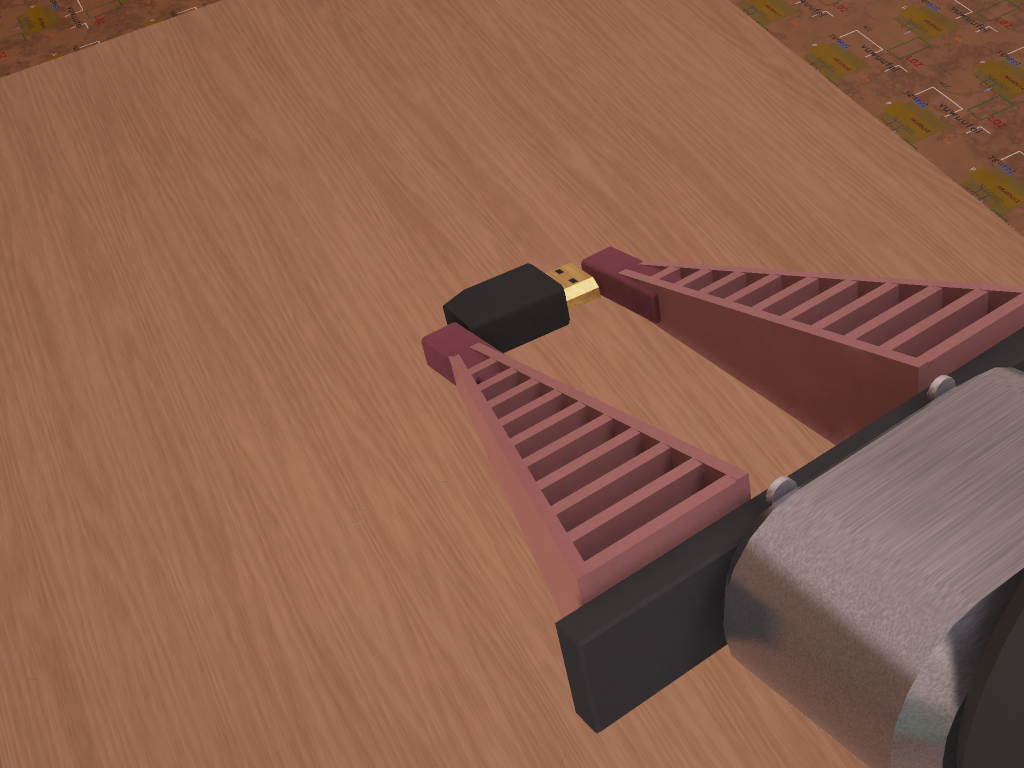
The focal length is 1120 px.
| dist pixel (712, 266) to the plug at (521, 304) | 41 millimetres |
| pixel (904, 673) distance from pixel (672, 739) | 419 millimetres |
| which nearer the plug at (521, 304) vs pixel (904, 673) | pixel (904, 673) |
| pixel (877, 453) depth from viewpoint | 158 millimetres |
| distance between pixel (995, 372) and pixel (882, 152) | 649 millimetres |
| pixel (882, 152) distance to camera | 771 millimetres |
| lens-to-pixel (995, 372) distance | 169 millimetres |
